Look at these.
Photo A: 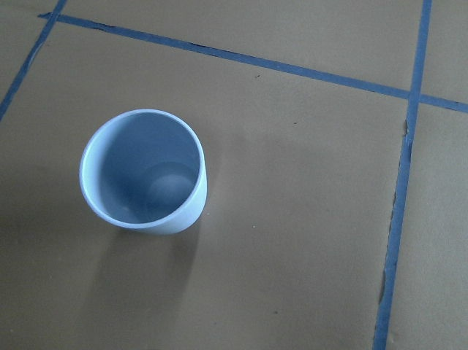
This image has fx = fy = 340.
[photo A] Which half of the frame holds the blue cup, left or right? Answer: left
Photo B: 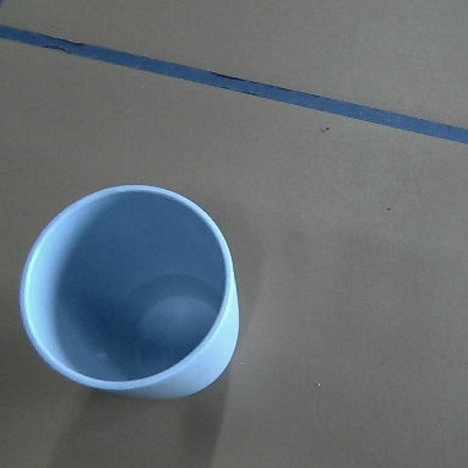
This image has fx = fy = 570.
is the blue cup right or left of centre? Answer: left
